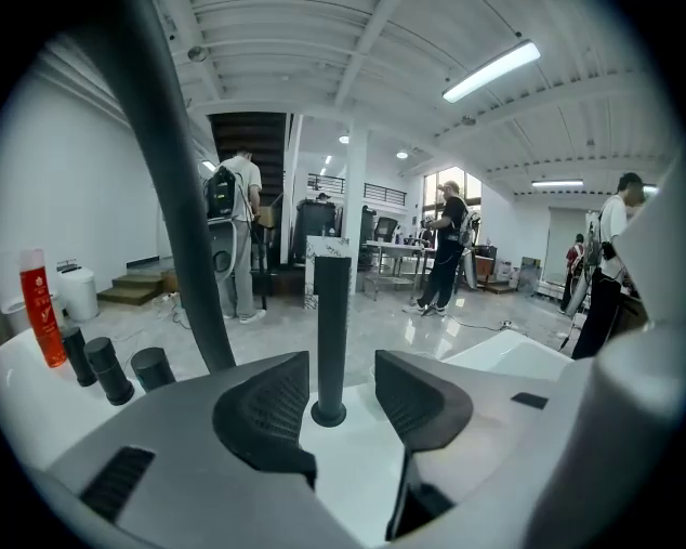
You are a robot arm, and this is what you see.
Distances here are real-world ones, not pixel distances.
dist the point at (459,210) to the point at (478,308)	1.80 meters.
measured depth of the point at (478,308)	2.29 meters.
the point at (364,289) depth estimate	2.93 meters.
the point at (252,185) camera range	1.29 meters.
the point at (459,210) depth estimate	1.55 meters.
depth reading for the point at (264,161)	2.77 meters.
